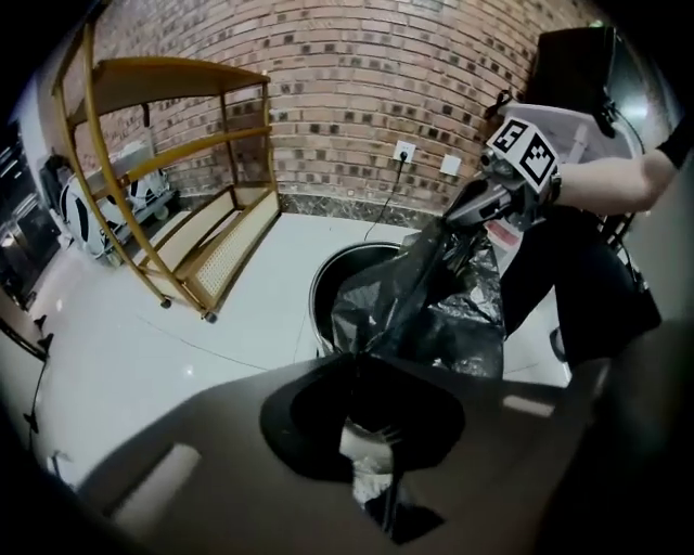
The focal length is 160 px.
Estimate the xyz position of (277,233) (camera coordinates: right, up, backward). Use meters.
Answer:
(-0.366, 0.202, -0.757)

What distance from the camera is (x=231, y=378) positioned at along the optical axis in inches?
13.33

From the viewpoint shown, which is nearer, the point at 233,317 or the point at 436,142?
the point at 233,317

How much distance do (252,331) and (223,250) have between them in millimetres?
274

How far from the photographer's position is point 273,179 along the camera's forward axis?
0.718 meters

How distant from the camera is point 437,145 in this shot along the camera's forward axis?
0.590 meters

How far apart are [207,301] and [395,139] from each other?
951 mm

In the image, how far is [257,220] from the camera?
630 mm

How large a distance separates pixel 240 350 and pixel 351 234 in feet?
2.215

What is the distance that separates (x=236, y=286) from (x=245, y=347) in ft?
0.786

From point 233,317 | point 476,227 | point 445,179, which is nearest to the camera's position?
point 476,227

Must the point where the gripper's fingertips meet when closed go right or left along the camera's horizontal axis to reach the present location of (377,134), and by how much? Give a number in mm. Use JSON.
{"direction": "right", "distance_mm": 110}

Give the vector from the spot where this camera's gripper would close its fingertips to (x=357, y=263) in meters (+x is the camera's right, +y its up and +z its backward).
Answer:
(0.003, 0.072, -0.182)

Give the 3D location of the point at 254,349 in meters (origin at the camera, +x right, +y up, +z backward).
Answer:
(-0.276, -0.215, -0.403)

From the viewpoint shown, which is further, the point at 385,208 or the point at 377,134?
the point at 385,208

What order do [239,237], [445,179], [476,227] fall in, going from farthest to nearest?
[445,179] → [239,237] → [476,227]

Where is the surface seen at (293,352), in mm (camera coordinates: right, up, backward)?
(-161, -219, -416)

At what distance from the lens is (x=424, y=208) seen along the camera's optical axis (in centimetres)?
83.8

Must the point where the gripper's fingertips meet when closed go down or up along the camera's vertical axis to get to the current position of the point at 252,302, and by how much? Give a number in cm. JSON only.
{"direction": "down", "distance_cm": 4.3}

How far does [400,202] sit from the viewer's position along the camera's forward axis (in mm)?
827

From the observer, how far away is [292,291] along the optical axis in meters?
0.553

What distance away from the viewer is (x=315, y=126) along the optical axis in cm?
57.4

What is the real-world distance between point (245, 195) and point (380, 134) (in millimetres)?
758

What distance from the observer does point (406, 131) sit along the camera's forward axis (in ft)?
1.860

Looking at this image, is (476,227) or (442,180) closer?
(476,227)

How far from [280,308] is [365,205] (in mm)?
670

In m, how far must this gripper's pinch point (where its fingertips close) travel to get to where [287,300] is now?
0.471
